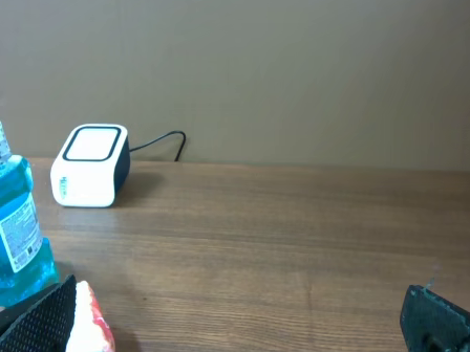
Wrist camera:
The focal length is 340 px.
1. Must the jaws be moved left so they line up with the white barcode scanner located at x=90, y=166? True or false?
True.
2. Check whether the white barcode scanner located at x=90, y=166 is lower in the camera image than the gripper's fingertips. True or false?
False.
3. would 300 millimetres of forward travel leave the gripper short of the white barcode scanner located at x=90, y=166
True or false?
True.
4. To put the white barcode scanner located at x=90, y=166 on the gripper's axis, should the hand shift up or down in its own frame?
Down.
